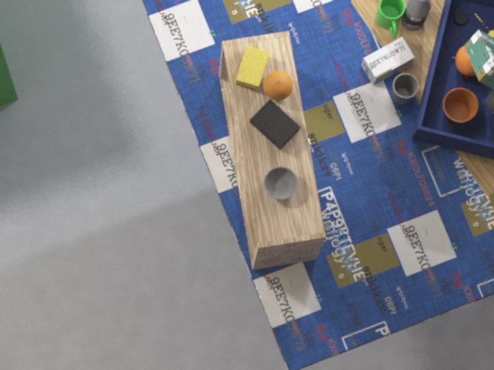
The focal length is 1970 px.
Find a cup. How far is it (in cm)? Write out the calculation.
Location: (404, 88)
Edges: (405, 73), (405, 102)
Size in the image = 102 - 73 = 29 px
True size ~ 7.4 cm
Distance from the camera = focal length * true size / size in the image = 1970 * 7.4 / 29 = 502.7 cm
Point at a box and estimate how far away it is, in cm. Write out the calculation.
Location: (275, 124)
Edges: (259, 110), (290, 139)
Size in the image = sqrt((290 - 259)**2 + (139 - 110)**2) = 42 px
True size ~ 10.1 cm
Distance from the camera = focal length * true size / size in the image = 1970 * 10.1 / 42 = 473.7 cm
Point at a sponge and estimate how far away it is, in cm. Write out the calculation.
Location: (252, 68)
Edges: (246, 87), (257, 49)
Size in the image = sqrt((257 - 246)**2 + (87 - 49)**2) = 40 px
True size ~ 9.4 cm
Distance from the camera = focal length * true size / size in the image = 1970 * 9.4 / 40 = 462.9 cm
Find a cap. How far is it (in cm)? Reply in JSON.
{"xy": [460, 18], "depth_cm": 507.1}
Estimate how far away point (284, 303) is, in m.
4.932
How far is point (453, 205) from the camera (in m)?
4.998
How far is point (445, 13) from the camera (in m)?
4.972
